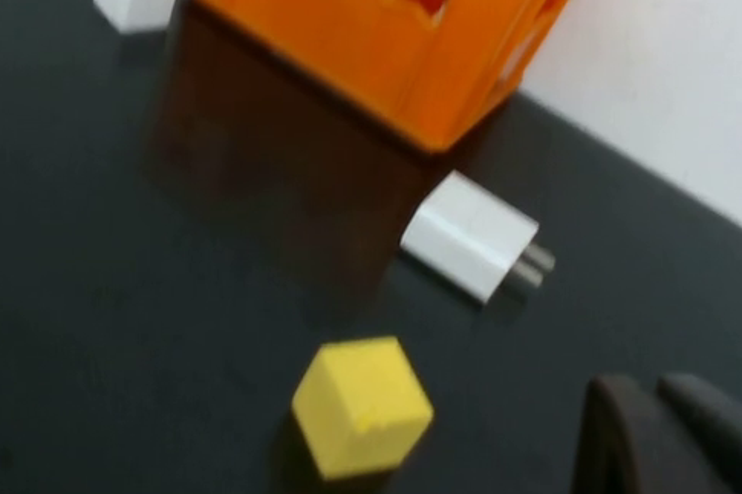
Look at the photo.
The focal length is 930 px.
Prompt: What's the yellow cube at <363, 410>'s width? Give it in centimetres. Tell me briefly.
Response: The span of the yellow cube at <363, 410> from edge to edge is 4.9 cm.

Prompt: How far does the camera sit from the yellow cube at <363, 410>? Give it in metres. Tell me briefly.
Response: The z-distance from the camera to the yellow cube at <363, 410> is 0.334 m.

